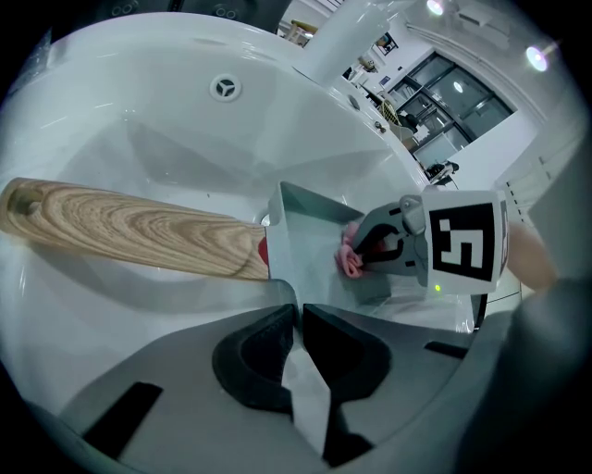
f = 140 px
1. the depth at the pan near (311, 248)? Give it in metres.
I'd estimate 0.186 m.
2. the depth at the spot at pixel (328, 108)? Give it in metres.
I'd estimate 0.132 m.
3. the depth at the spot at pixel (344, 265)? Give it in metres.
I'd estimate 0.198 m.
